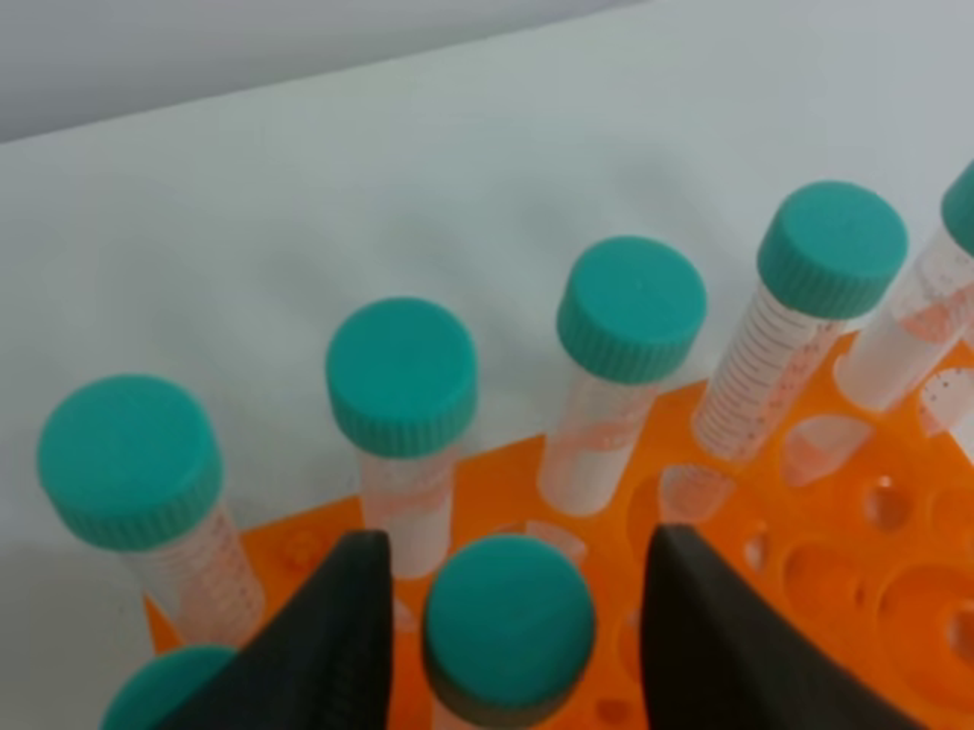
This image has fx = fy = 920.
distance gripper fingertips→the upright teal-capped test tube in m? 0.023
